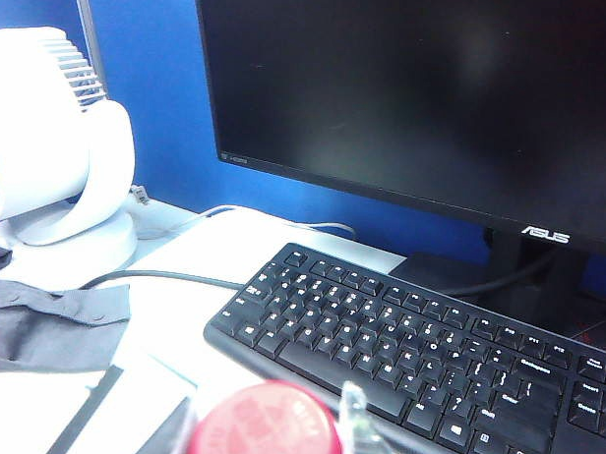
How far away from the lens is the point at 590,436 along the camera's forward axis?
1.005ft

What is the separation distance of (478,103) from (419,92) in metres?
0.042

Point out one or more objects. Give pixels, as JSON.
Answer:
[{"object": "cap", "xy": [264, 425]}]

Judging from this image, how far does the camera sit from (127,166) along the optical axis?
538 mm

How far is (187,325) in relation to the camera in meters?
0.441

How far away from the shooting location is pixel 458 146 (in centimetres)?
32.7

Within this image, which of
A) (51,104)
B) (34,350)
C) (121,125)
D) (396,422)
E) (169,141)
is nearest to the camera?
(396,422)

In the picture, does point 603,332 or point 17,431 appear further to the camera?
point 603,332

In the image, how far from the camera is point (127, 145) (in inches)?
20.72

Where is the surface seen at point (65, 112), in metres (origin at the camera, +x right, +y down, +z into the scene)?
(-0.249, -0.120, 0.475)

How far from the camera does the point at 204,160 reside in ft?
2.228

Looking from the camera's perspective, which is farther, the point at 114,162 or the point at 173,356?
the point at 114,162

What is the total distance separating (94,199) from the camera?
0.534 metres

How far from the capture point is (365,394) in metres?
0.346

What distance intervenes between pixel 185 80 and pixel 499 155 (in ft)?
1.508

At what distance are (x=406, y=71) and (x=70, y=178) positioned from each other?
0.387 meters

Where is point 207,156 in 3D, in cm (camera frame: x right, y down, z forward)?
(-14.3, -10.5, 67.1)

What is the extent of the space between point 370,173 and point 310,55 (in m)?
0.107
